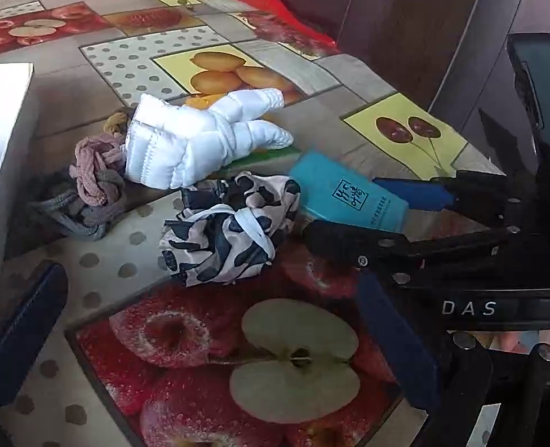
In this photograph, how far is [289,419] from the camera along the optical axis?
5.35 inches

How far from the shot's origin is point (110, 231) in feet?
0.549

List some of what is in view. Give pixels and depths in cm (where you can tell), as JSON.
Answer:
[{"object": "white padded glove", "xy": [204, 141], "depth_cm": 15.0}, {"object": "knotted cords", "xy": [86, 186]}, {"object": "spotted scrunchie", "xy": [227, 231], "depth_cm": 14.5}]

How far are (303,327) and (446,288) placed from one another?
0.075 metres

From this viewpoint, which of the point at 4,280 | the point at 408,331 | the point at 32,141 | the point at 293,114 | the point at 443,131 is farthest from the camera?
the point at 443,131

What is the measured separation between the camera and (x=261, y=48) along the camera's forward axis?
357 millimetres

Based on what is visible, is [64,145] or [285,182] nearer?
[285,182]

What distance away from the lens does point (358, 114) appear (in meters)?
0.316

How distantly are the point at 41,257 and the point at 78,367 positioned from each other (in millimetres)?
60

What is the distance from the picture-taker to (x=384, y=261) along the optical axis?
13.9 centimetres

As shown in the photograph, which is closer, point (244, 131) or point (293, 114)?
point (244, 131)

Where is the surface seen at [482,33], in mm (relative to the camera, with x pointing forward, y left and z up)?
(446, -371, 292)

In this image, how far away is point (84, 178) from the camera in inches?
5.61

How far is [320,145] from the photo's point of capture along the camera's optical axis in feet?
0.881

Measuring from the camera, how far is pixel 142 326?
0.143 meters

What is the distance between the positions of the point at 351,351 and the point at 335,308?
2.5 centimetres

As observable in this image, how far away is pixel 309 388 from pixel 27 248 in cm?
15.3

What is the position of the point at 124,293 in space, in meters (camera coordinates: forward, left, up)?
(0.150, 0.069, -0.035)
